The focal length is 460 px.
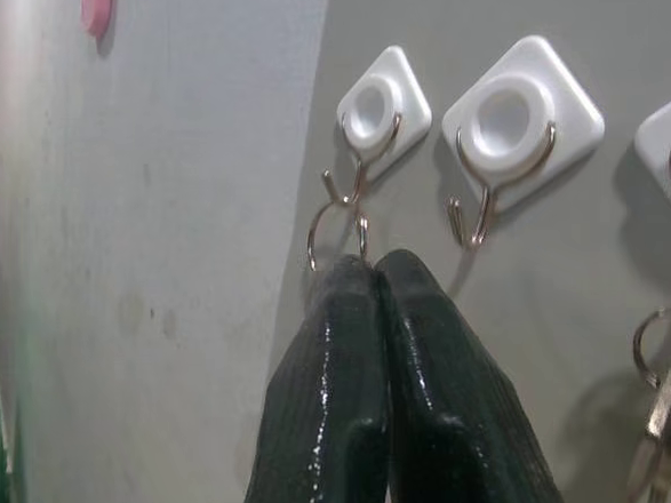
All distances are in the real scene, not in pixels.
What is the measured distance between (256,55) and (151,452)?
0.346 metres

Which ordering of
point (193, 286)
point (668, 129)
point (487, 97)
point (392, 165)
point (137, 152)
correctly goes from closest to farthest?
point (668, 129), point (487, 97), point (392, 165), point (193, 286), point (137, 152)

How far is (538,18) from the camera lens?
0.132m

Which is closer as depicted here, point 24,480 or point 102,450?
point 102,450

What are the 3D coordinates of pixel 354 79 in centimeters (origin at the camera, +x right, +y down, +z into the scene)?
(0.8, -7.2, 19.4)

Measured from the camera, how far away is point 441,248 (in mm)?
163

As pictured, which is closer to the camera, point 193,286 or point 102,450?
point 193,286

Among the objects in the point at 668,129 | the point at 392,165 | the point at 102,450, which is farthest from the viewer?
the point at 102,450

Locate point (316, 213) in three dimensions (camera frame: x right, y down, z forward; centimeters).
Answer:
(-0.9, -1.8, 22.1)

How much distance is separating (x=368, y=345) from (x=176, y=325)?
12.81 inches

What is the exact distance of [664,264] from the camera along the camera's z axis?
0.112 meters

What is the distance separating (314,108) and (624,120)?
13.5 cm

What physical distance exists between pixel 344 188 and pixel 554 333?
0.103 meters

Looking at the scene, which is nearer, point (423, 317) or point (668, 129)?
point (423, 317)

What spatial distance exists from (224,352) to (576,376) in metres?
0.225

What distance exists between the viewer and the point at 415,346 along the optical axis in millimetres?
66

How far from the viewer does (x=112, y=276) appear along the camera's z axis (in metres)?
0.494

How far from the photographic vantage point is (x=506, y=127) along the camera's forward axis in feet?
0.439

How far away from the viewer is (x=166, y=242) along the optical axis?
373 millimetres

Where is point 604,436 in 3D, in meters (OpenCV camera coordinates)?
(0.071, 0.049, 0.123)

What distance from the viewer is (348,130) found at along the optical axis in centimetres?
18.4

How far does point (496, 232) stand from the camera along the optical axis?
146mm

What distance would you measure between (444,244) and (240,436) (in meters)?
0.199
